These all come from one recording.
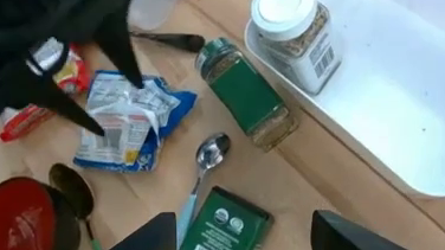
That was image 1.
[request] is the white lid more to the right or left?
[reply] Right.
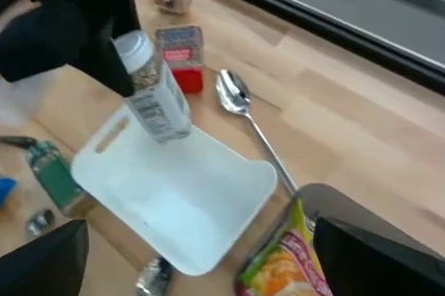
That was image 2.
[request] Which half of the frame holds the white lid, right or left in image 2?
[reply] Left.
